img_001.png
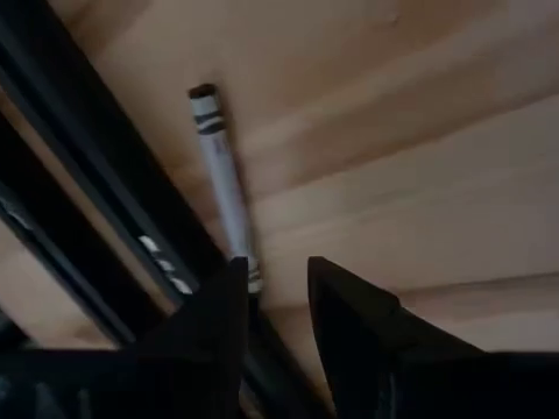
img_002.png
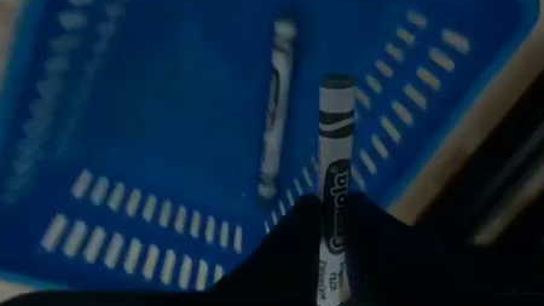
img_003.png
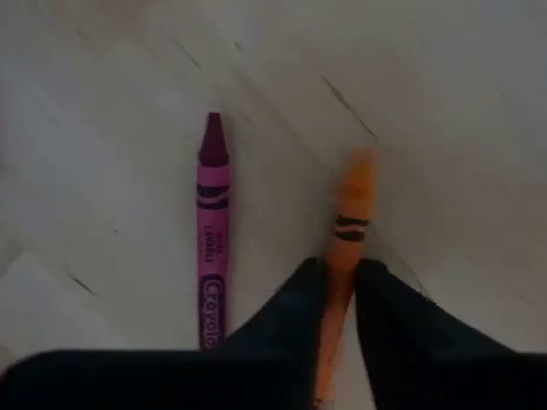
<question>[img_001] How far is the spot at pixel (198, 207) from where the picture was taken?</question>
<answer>14.0 cm</answer>
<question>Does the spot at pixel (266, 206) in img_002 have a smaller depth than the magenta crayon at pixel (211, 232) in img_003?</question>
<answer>No</answer>
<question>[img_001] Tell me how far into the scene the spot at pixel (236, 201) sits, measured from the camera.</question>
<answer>13.0 cm</answer>
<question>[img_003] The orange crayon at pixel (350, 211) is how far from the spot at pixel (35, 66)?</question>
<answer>9.0 cm</answer>
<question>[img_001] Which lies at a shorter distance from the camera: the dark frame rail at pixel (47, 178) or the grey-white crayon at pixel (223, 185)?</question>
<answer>The grey-white crayon</answer>
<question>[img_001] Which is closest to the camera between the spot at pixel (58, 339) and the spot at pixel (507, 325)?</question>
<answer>The spot at pixel (507, 325)</answer>
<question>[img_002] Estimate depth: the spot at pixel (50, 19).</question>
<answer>10.2 cm</answer>
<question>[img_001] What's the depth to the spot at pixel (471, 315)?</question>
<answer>13.2 cm</answer>
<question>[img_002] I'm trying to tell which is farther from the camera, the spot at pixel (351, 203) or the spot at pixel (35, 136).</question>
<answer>The spot at pixel (35, 136)</answer>
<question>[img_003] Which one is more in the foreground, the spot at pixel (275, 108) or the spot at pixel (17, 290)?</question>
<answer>The spot at pixel (275, 108)</answer>
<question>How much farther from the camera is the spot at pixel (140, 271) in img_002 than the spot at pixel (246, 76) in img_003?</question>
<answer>6.2 cm</answer>
